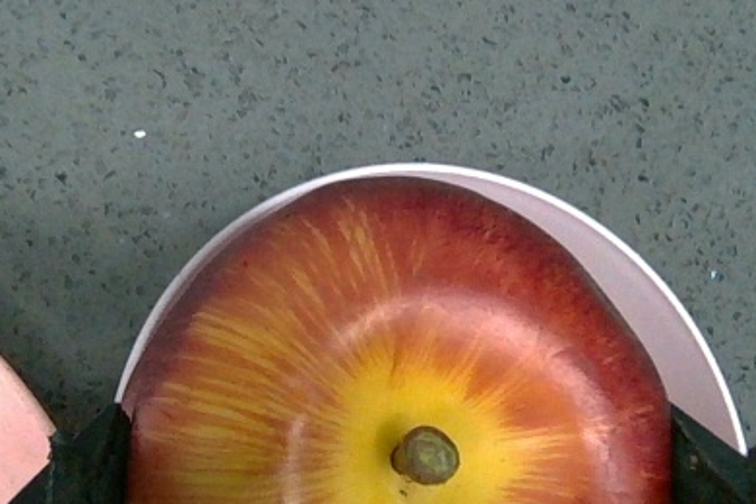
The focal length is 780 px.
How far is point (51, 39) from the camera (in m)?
0.201
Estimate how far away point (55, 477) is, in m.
0.081
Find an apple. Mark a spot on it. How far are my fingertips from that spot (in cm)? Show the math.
Where the fingertips would meet: pixel (388, 434), depth ≈ 10.2 cm
Apple: pixel (400, 475), depth ≈ 8.5 cm
Ahead = object depth - fingertip depth = 8.5 - 10.2 = -1.7 cm
Right of the fingertips ≈ 0.0 cm
Down from the fingertips ≈ 0.1 cm
Total distance = √(ahead² + right² + down²) = √((-1.7)² + 0.0² + 0.1²) = 1.7 cm
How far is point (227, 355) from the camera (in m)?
0.087
